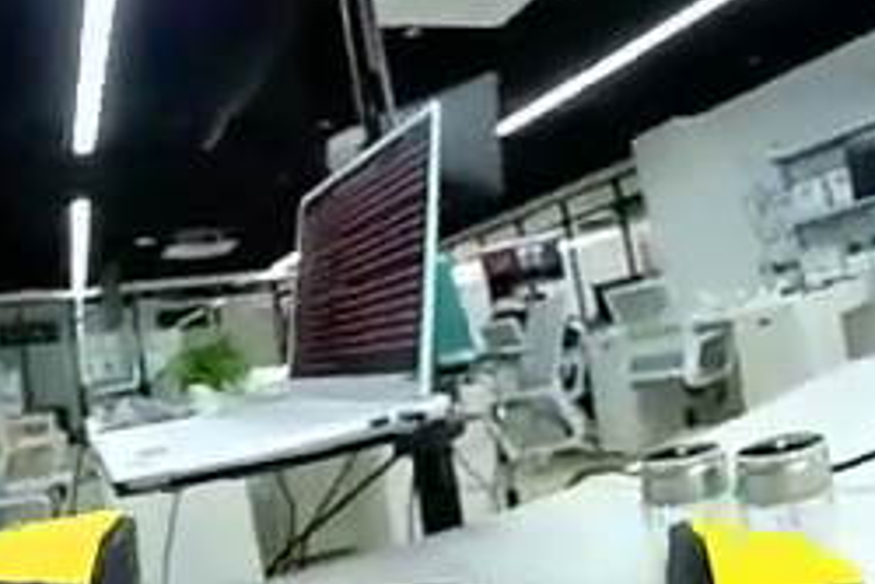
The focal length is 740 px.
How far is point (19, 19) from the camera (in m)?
3.339
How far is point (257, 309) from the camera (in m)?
5.050
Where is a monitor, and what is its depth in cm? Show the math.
Location: (362, 316)
Endpoints: (360, 380), (368, 150)
Apparent size = sqrt((368 - 360)**2 + (380 - 150)**2) = 230 px
Real size ~ 22.9 cm
Depth = focal length * real size / apparent size = 740 * 22.9 / 230 = 73.7 cm
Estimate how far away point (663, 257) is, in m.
5.410
